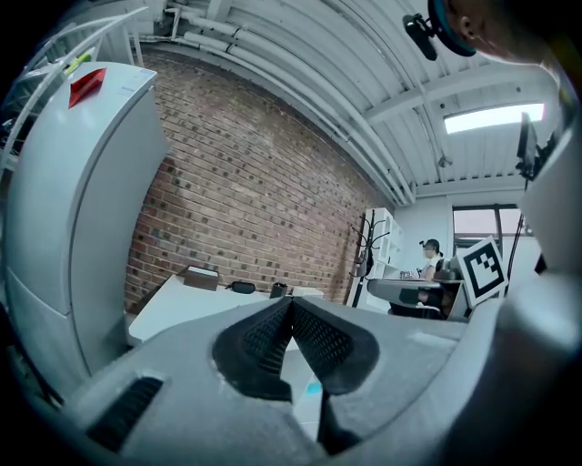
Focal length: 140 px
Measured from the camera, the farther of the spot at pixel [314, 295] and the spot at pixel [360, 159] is the spot at pixel [360, 159].
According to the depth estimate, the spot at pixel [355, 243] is 1.68 meters from the camera.
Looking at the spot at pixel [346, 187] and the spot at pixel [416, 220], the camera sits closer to the spot at pixel [346, 187].
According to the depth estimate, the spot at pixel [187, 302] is 0.51 meters from the camera.
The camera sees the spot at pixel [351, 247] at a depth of 1.64 meters.
